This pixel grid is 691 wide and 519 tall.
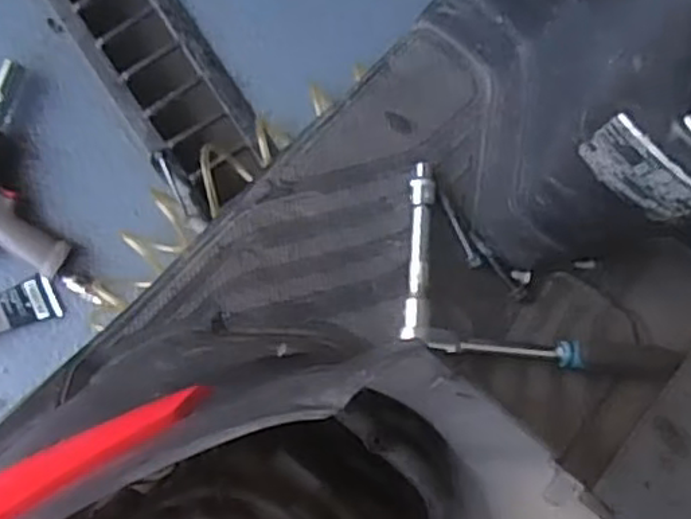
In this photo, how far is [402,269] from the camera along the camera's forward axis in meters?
0.736

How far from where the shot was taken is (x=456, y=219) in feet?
2.466

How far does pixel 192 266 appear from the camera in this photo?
2.258 ft

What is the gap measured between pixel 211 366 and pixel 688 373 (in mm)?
692

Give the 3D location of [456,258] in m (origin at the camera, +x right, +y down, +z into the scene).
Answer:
(0.092, 0.003, 0.741)

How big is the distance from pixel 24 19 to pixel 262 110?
31.6 centimetres

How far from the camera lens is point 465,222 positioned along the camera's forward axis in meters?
0.755

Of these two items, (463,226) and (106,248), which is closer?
(463,226)

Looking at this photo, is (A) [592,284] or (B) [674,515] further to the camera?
(B) [674,515]

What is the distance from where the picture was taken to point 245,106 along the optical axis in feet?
3.359

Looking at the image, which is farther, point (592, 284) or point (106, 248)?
point (106, 248)

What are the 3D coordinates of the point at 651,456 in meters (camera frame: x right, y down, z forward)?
(0.370, 0.249, 1.052)

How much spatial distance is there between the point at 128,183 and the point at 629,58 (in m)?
0.643

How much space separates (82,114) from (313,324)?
0.482m

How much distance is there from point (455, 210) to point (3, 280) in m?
0.568

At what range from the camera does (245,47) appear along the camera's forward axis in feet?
3.394

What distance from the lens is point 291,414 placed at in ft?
1.196

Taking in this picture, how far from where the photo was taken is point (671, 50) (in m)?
0.496

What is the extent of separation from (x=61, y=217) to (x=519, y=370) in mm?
583

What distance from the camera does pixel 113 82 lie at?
1013mm

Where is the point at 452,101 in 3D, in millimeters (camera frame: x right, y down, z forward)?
(89, -137, 778)
